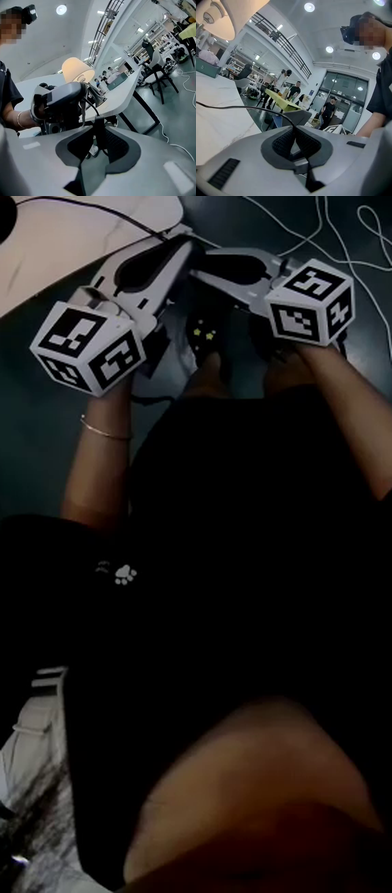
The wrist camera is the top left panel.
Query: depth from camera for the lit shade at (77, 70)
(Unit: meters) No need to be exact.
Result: 0.3 meters
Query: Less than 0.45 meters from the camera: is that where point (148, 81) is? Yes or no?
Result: no
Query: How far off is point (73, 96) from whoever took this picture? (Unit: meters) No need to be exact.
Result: 0.1 meters
